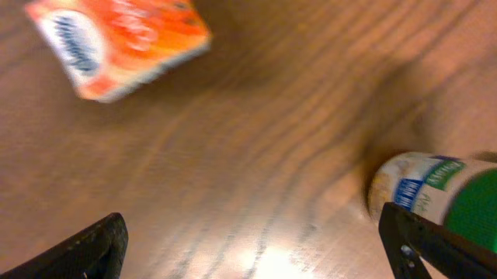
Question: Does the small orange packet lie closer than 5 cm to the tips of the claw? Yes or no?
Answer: no

